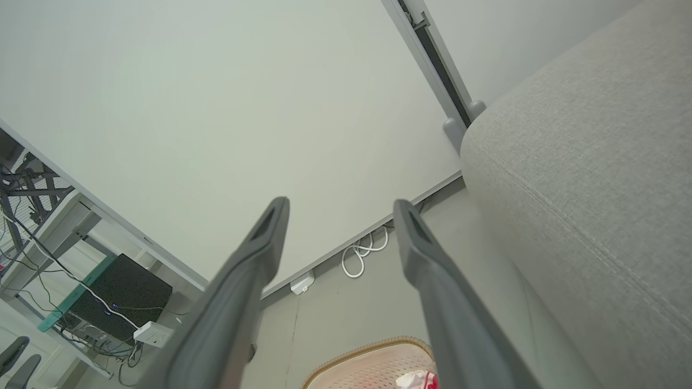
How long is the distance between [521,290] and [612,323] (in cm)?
39.5

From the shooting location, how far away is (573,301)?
9.30 inches

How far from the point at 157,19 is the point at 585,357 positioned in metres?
0.942

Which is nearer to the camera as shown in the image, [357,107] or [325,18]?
[325,18]

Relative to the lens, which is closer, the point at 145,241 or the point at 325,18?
the point at 325,18

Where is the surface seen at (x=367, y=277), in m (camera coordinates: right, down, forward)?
(0.077, 0.269, 0.839)

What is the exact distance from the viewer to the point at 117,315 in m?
1.588

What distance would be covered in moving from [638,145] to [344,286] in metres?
0.798

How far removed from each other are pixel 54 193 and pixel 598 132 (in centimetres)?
174.2

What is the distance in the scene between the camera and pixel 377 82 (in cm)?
66.7

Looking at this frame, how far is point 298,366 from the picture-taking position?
29.95 inches

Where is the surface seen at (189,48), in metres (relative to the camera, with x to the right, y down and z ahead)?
(-0.360, -0.340, 0.608)

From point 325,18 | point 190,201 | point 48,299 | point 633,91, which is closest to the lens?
point 633,91

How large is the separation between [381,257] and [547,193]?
0.647 meters

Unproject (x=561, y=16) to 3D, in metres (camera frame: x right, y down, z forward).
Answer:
(0.528, -0.428, 0.608)

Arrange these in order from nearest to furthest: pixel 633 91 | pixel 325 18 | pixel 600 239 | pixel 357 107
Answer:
pixel 600 239, pixel 633 91, pixel 325 18, pixel 357 107

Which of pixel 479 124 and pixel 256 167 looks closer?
pixel 479 124

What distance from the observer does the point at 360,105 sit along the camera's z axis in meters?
0.691

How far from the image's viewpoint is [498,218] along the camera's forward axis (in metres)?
0.362

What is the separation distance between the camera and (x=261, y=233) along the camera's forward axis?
0.089m

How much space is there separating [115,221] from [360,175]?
2.602 feet

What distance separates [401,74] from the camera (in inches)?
25.97

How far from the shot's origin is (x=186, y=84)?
646 mm
